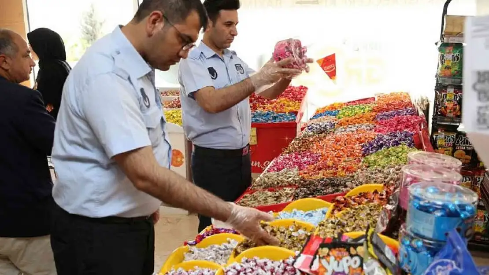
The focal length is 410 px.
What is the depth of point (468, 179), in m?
3.314
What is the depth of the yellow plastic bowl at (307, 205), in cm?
216.2
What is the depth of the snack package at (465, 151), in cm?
325.4
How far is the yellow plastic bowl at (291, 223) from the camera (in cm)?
185.4
